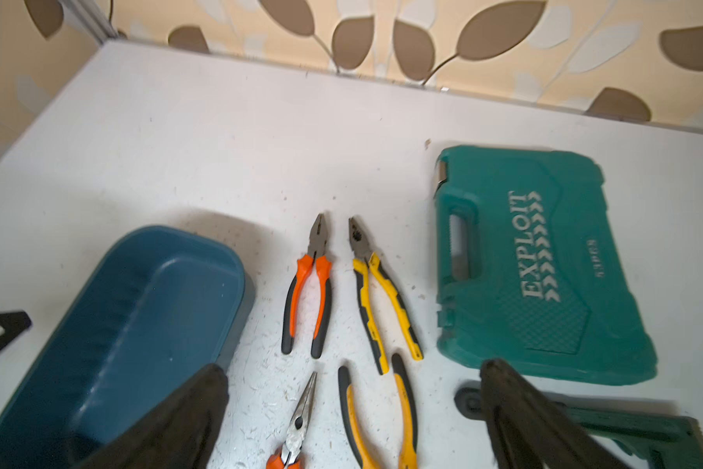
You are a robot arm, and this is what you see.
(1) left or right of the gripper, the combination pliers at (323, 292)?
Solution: Left
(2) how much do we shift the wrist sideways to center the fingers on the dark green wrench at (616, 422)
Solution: 0.261 meters to the right
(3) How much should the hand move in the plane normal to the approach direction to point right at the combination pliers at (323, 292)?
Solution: 0.035 meters to the left / 0.113 meters down
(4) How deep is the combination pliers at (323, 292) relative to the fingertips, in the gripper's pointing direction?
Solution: 0.186 meters
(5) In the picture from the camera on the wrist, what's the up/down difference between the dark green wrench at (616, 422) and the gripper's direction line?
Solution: 0.187 meters down
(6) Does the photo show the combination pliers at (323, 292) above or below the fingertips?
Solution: Above
